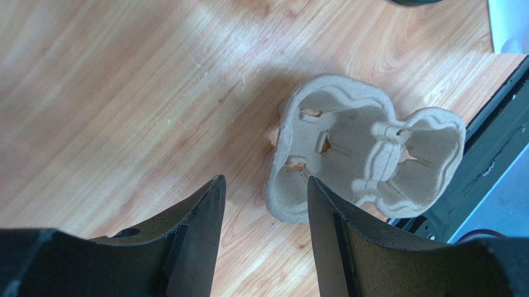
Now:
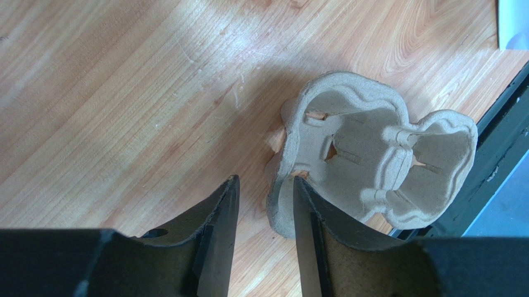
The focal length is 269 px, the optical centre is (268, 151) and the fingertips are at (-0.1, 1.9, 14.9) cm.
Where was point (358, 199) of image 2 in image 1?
[349, 189]
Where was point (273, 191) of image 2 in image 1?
[269, 179]
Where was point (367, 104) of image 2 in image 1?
[354, 102]
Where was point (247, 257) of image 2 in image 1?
[249, 240]
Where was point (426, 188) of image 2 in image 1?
[418, 181]
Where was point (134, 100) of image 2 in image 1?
[150, 99]
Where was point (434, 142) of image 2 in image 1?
[425, 137]
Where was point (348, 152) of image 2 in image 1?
[340, 146]
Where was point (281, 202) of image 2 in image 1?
[277, 189]
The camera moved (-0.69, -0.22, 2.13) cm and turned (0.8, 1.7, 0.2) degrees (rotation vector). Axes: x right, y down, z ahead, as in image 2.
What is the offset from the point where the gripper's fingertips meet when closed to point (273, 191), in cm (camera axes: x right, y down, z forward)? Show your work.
In image 1: (269, 179)
Lens distortion: small
With the camera's turn undone = (269, 179) rotated by (-0.8, -1.7, -0.2) degrees = (261, 183)
Shift in x = 261 - 273 = -12 px
Pixels from centre = 261 - 268 = -7 px
Depth = (focal length * move right - pixels from centre * move ahead) / shift = (269 * (-0.69) - (-7) * 2.13) / (-12) = (-185.61 - (-14.91)) / (-12) = -170.7 / (-12) = 14.2 cm
Right of the camera = (x - centre x) * depth / focal length = (273 - 268) * 14.2 / 269 = 0.3 cm
Down from the camera = (y - centre y) * depth / focal length = (191 - 151) * 14.2 / 269 = 2.1 cm
From the fingertips = (right, down, depth) - fingertips = (0.3, 2.1, 14.2) - (-0.1, 1.9, 14.9) = (0.4, 0.2, -0.7) cm
Would closing now pinch that exact spot? yes
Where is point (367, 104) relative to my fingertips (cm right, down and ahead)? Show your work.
In image 1: (354, 102)
Lens distortion: small
With the camera's turn undone = (354, 102) rotated by (-0.8, -1.7, -0.2) degrees = (345, 106)
Shift in x = 345 - 367 = -22 px
Pixels from centre = 345 - 268 = 77 px
Depth = (focal length * move right - pixels from centre * move ahead) / shift = (269 * (-0.69) - 77 * 2.13) / (-22) = (-185.61 - 164.01) / (-22) = -349.62 / (-22) = 15.9 cm
Right of the camera = (x - centre x) * depth / focal length = (367 - 268) * 15.9 / 269 = 5.9 cm
Down from the camera = (y - centre y) * depth / focal length = (104 - 151) * 15.9 / 269 = -2.8 cm
From the fingertips = (right, down, depth) - fingertips = (5.9, -2.8, 15.9) - (-0.1, 1.9, 14.9) = (6.0, -4.7, 1.0) cm
Would closing now pinch that exact spot? no
